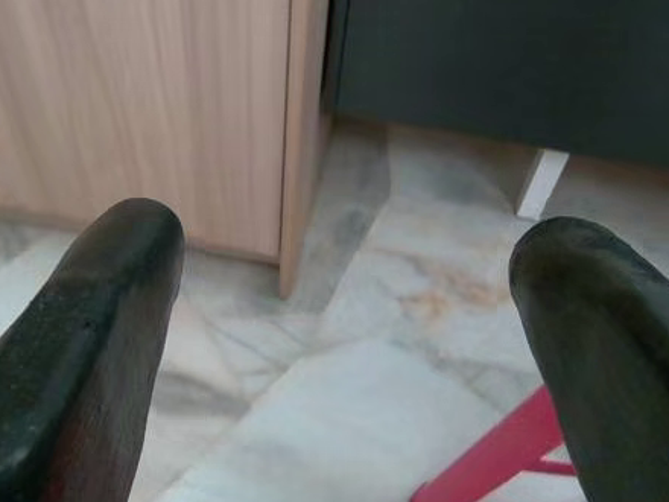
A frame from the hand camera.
Is the point at (385, 493) more remote from the camera than the point at (438, 195)? Write 1 for yes and 0 for no.
0
How much farther off is the point at (271, 469) than the point at (449, 501)? Roughly is fine.
12 centimetres.
What's the distance between the point at (236, 52) and the point at (438, 195)? Roughly is fine.
56 centimetres.
Quick check: how far is the point at (385, 493) from the point at (277, 192)? Roughly is fine.
38 centimetres.
For this image, determine the depth of the point at (277, 192). Roughly is fine.
74 centimetres.
The point at (320, 79) or the point at (236, 52), which one's closer?
The point at (236, 52).
Give an estimate of the distance between the point at (449, 501) and the point at (320, 79). Roughly is fine.
51 centimetres.
